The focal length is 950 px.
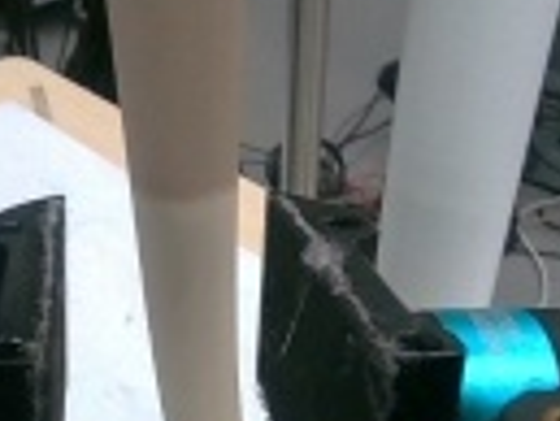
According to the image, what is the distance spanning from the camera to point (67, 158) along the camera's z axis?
0.663 m

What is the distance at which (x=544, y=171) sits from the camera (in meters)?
1.815

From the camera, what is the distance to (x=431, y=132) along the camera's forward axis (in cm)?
14.6

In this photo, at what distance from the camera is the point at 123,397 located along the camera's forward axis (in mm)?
474

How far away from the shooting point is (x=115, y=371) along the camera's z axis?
490 mm

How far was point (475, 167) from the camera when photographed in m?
0.147

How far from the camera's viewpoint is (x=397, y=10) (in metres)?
2.524

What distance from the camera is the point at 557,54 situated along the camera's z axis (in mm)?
1707

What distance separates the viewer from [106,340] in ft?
1.668
